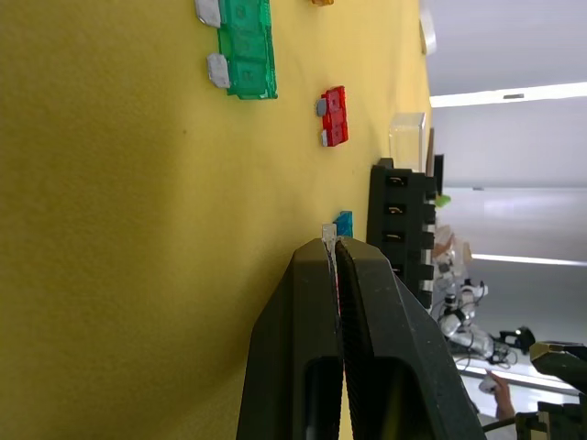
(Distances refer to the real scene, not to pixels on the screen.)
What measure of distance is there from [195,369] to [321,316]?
28 millimetres

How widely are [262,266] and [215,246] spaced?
18 millimetres

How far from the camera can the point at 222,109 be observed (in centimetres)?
7.8

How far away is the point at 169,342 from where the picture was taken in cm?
6.6

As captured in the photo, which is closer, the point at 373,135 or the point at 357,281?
the point at 357,281

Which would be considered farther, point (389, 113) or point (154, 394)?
point (389, 113)

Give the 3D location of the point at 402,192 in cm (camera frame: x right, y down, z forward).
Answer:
(6.0, -1.6, 19.9)

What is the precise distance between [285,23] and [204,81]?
0.124 feet

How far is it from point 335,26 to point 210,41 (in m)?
0.076

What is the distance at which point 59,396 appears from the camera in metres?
0.050

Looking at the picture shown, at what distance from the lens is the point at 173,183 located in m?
0.066

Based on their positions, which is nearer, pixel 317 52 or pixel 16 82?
pixel 16 82

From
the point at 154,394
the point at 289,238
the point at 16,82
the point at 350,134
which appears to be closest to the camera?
the point at 16,82

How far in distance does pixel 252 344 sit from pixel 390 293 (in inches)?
1.09

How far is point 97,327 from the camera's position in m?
0.055

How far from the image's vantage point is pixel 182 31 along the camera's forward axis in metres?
0.067

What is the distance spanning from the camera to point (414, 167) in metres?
0.248

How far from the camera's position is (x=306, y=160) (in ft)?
0.381

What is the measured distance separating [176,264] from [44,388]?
27 mm

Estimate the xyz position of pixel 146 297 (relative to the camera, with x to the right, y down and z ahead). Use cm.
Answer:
(-2.6, 1.3, 6.1)

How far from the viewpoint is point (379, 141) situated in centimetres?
21.8

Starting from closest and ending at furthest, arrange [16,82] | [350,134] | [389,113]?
1. [16,82]
2. [350,134]
3. [389,113]

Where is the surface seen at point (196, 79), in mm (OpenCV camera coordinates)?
(-20, -28, 71)
